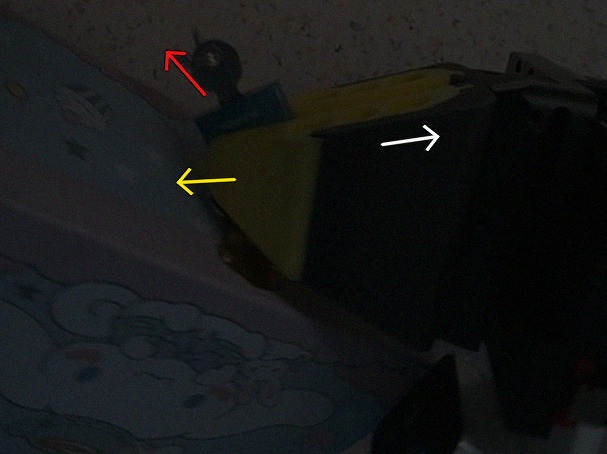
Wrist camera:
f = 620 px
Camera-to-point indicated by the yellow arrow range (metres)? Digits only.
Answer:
0.17
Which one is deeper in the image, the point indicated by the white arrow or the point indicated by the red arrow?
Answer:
point indicated by the red arrow
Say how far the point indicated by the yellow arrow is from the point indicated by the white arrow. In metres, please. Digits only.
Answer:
0.07
